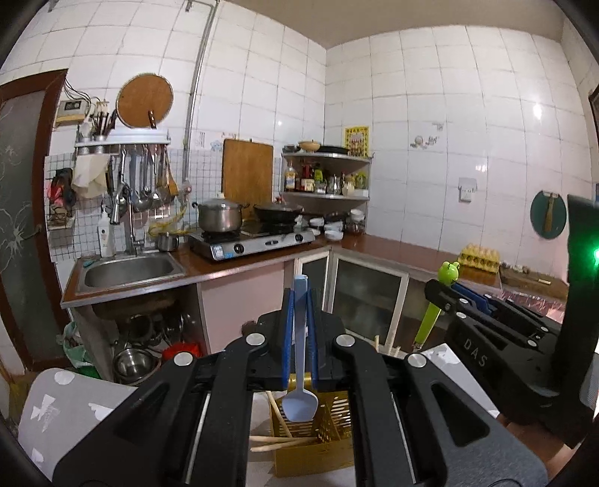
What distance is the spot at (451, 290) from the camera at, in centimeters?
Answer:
14.2
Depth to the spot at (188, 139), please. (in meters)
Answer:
1.237
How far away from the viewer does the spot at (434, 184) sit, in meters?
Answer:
1.503
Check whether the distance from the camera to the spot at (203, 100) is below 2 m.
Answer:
Yep
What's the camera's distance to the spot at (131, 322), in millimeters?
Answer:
1051
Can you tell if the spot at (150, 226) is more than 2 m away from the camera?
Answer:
Nope
